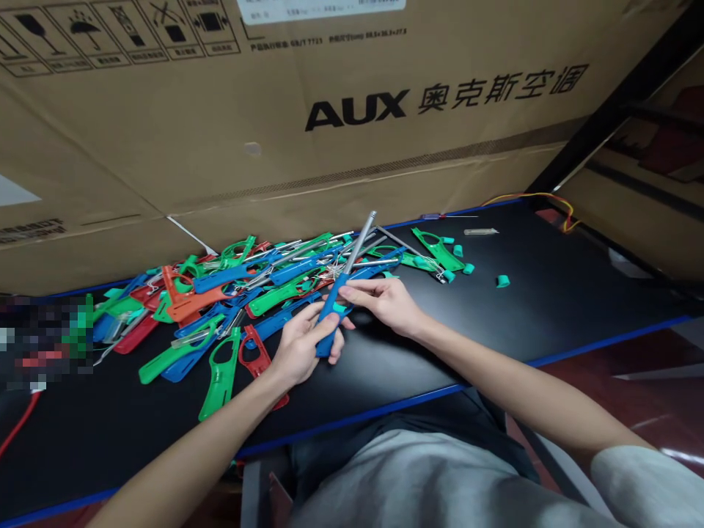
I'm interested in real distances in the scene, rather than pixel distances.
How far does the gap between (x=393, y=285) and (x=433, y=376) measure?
182mm

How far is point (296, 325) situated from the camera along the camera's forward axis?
11.91 inches

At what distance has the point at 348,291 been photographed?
0.975 feet

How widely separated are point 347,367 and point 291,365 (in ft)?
0.327

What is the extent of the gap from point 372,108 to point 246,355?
1.560ft

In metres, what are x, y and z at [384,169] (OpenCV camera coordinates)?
(0.052, -0.202, 0.380)

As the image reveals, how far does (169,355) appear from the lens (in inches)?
13.20

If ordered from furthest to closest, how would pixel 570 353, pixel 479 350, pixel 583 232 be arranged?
pixel 583 232, pixel 570 353, pixel 479 350

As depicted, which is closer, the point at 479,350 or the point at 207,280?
the point at 479,350

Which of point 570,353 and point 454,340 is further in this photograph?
point 570,353

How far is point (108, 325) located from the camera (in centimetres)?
38.1

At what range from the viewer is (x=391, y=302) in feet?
0.909

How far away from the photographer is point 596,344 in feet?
1.109

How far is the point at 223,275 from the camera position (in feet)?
1.243

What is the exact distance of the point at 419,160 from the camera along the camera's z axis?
1.268 ft

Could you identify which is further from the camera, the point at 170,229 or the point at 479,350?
the point at 170,229

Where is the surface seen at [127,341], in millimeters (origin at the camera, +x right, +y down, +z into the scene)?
(-365, 167, 372)

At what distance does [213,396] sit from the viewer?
312mm

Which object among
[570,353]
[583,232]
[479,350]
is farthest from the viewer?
[583,232]

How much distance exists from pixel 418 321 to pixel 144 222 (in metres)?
0.441

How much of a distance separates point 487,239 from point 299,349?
446 mm

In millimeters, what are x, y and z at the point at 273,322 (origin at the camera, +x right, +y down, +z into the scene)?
(-127, 124, 374)

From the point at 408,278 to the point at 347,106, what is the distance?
337 mm
